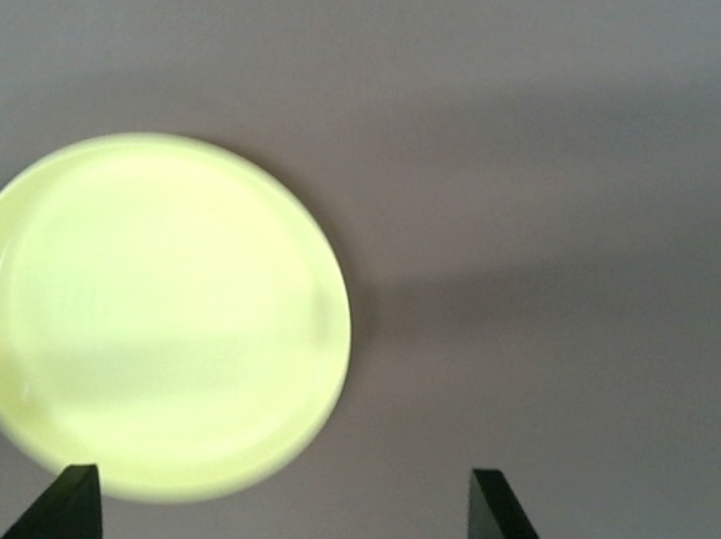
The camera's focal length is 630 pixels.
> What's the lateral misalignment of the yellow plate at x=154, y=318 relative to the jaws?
75 mm left
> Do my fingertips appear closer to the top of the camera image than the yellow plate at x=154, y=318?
no
